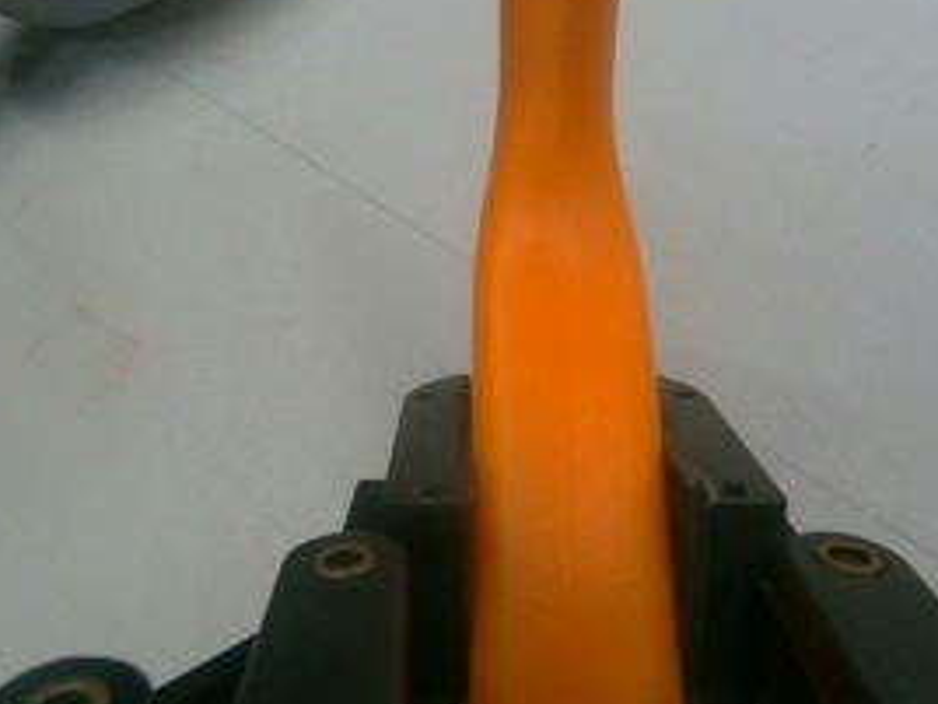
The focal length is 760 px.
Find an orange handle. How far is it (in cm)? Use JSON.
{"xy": [579, 702], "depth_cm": 7.4}
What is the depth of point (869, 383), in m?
0.18
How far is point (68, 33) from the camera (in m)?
0.36
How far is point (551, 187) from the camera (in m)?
0.10
